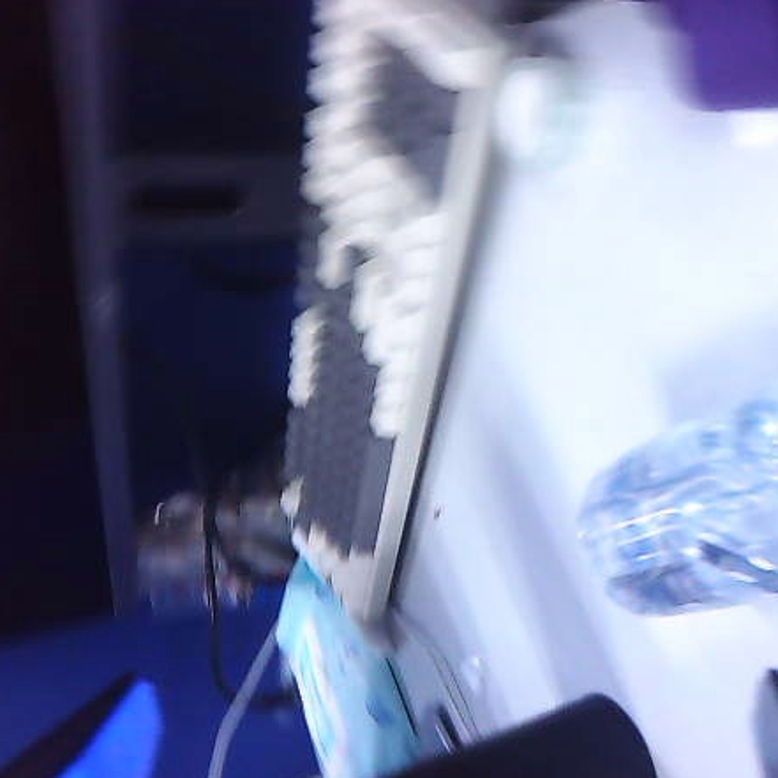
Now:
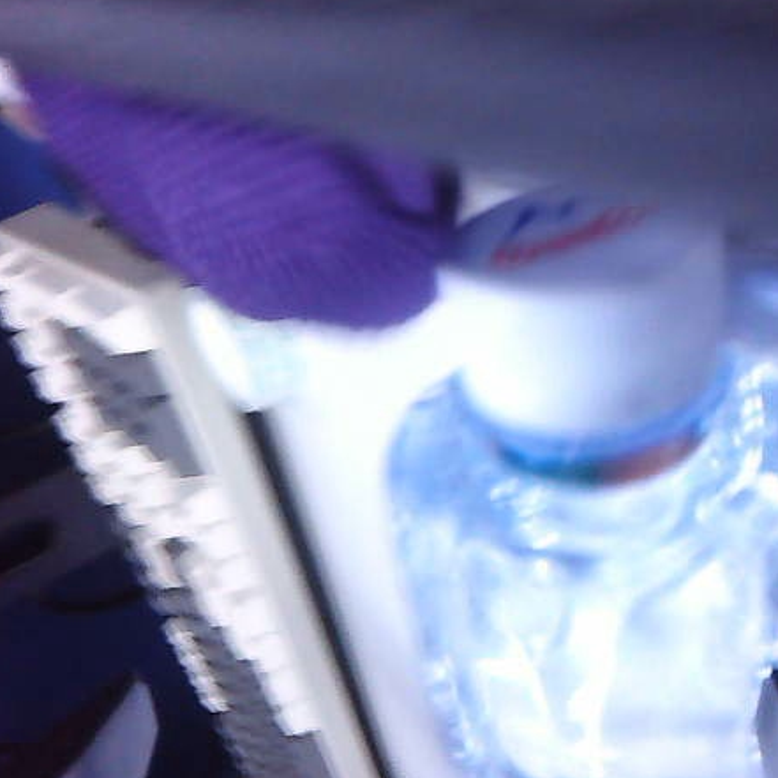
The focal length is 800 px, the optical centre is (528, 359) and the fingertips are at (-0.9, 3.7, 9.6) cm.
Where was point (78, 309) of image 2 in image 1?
[415, 35]
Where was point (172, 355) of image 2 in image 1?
[478, 101]
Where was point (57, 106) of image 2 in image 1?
out of view
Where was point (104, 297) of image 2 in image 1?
[448, 34]
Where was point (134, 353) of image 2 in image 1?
[448, 89]
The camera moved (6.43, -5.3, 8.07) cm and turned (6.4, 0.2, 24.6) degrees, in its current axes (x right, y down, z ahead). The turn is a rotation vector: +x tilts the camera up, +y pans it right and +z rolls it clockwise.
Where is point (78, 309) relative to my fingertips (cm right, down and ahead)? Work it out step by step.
In image 1: (415, 35)
Lens distortion: small
Without the rotation = (415, 35) rotated by (-6.4, -0.2, -24.6) degrees = (314, 205)
Shift in x = 314 − 78 = 236 px
Pixels from centre = 314 − 528 = -214 px
Depth = (focal length × move right − pixels from centre × move ahead) ÷ shift = (800 × 6.43 − (-214) × 8.07) ÷ 236 = (5144 − (-1726.98)) ÷ 236 = 6870.98 ÷ 236 = 29.1 cm
Right of the camera ≈ -16.2 cm
Down from the camera ≈ -1.8 cm
From the fingertips = (right, down, depth) − fingertips = (-16.2, -1.8, 29.1) − (-0.9, 3.7, 9.6) = (-15.3, -5.5, 19.5) cm
Between the fingers? no
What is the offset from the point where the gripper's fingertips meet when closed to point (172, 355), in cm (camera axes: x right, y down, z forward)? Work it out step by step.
In image 1: (478, 101)
Lens distortion: small
Without the rotation = (478, 101) rotated by (-6.4, -0.2, -24.6) degrees = (395, 237)
Shift in x = 395 − 172 = 223 px
Pixels from centre = 395 − 528 = -133 px
Depth = (focal length × move right − pixels from centre × move ahead) ÷ shift = (800 × 6.43 − (-133) × 8.07) ÷ 223 = (5144 − (-1073.31)) ÷ 223 = 6217.31 ÷ 223 = 27.9 cm
Right of the camera = (x − centre x) × depth ÷ focal length = (172 − 528) × 27.9 ÷ 800 = -12.4 cm
Down from the camera = (y − centre y) × depth ÷ focal length = (355 − 359) × 27.9 ÷ 800 = -0.1 cm
From the fingertips = (right, down, depth) − fingertips = (-12.4, -0.1, 27.9) − (-0.9, 3.7, 9.6) = (-11.5, -3.8, 18.3) cm
Between the fingers? no
